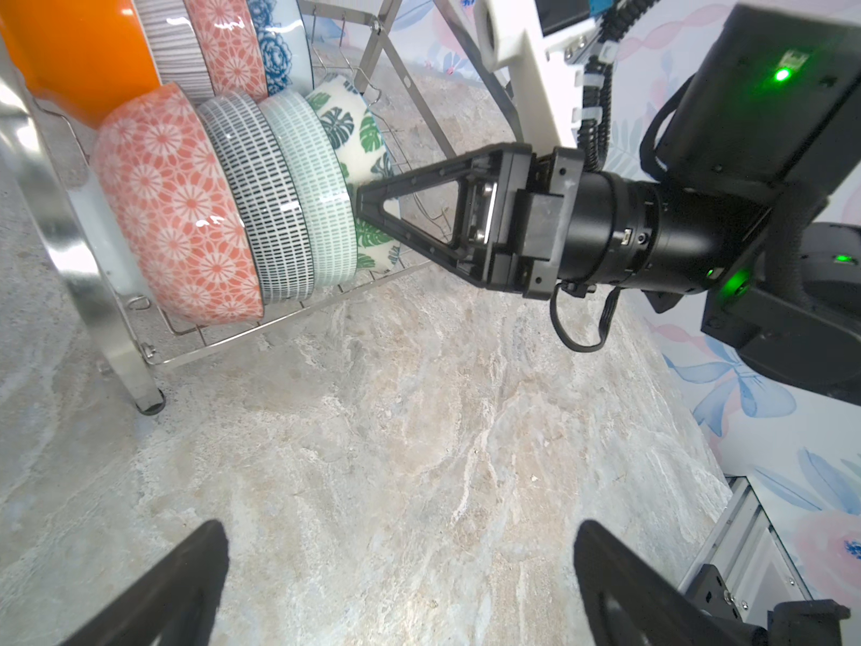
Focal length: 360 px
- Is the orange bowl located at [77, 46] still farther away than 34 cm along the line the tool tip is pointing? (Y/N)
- N
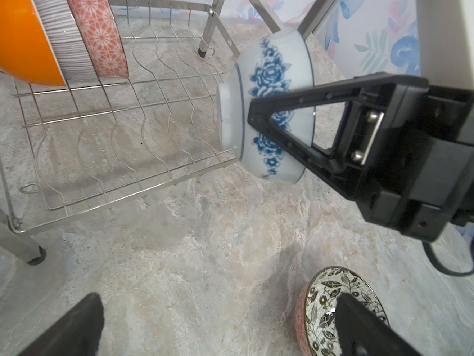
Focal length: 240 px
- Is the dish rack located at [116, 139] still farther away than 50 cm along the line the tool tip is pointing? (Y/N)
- N
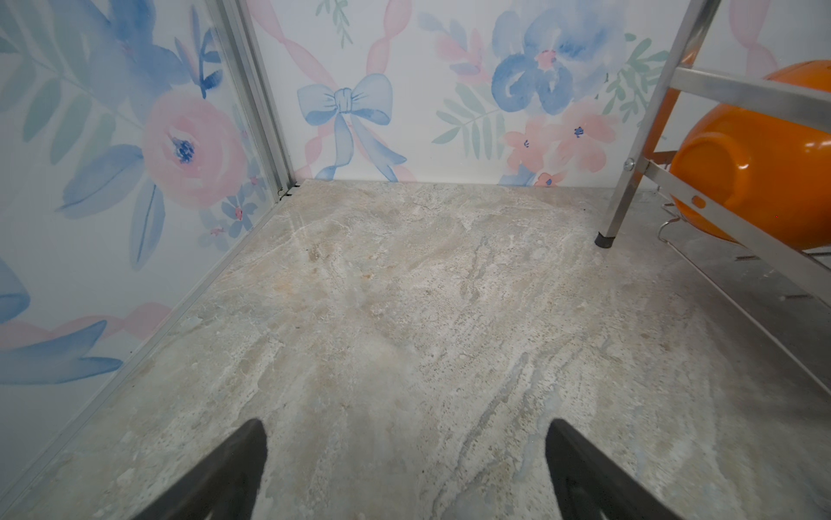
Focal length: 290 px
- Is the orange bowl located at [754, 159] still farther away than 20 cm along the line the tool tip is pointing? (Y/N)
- N
